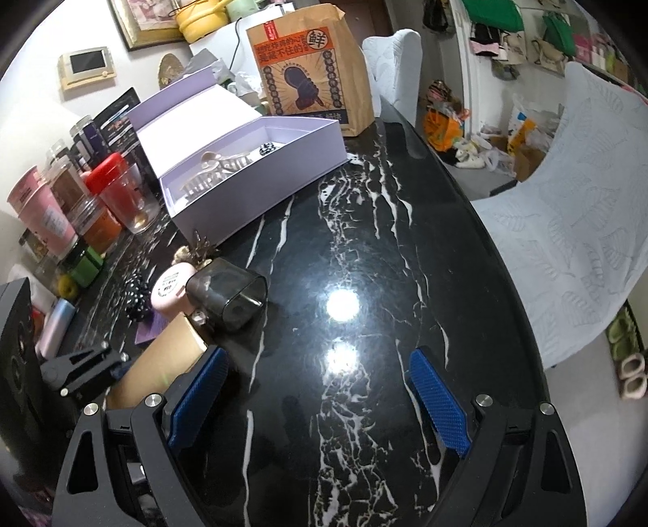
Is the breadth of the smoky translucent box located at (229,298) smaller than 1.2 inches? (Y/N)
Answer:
N
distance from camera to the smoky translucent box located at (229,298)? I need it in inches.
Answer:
6.0 inches
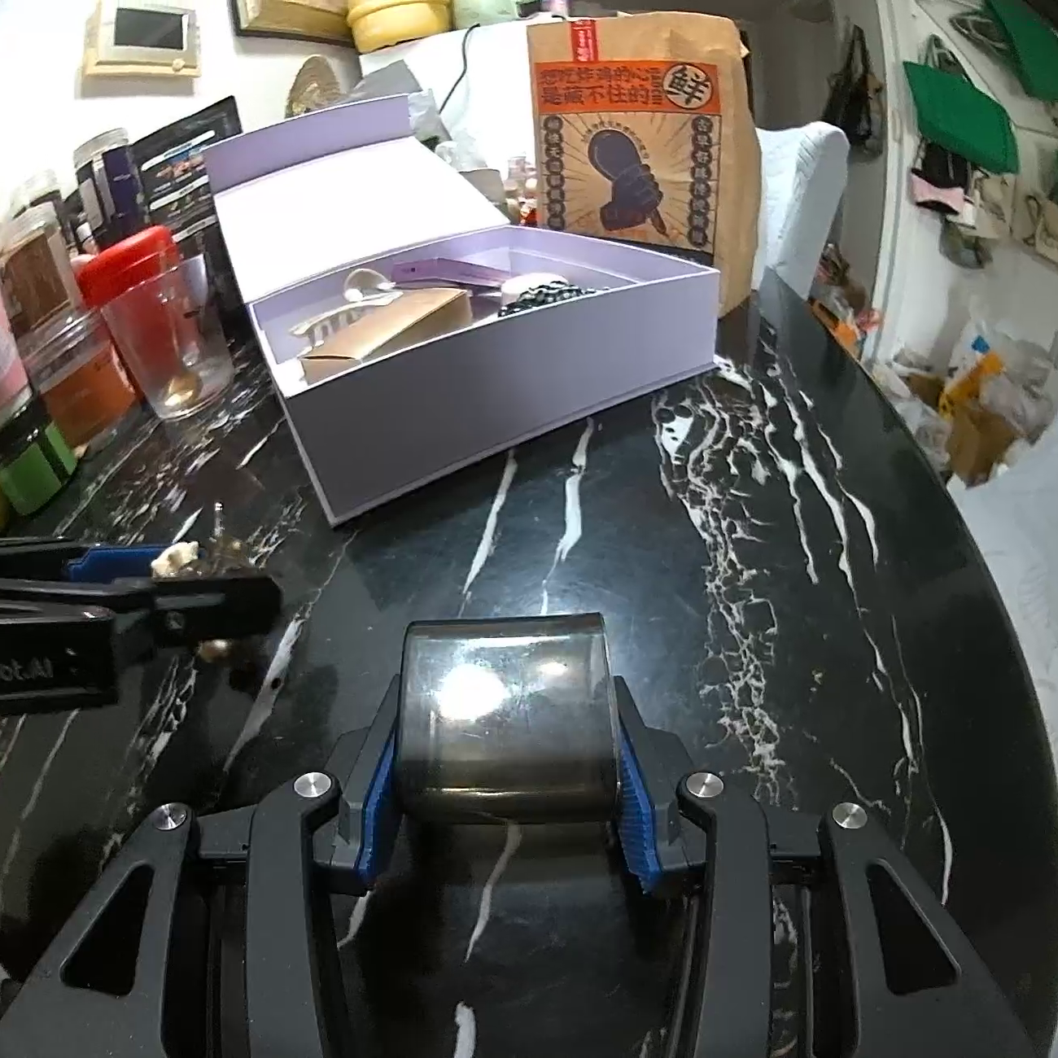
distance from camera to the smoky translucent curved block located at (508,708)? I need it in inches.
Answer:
3.7 inches
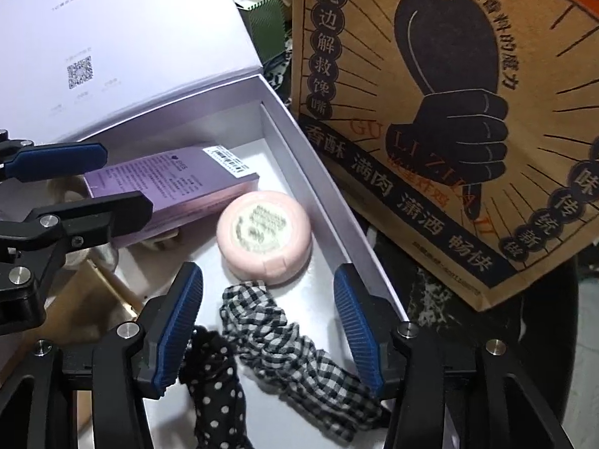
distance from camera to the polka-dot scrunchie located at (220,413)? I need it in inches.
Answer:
4.0 inches
